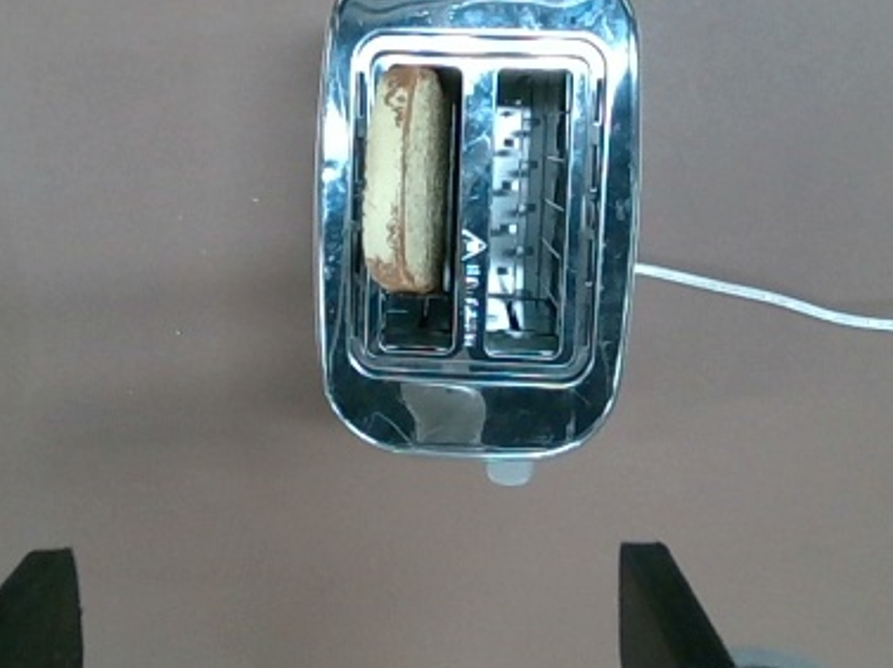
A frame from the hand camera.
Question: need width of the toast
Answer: ~40 mm.

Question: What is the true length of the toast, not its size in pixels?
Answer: ~106 mm.

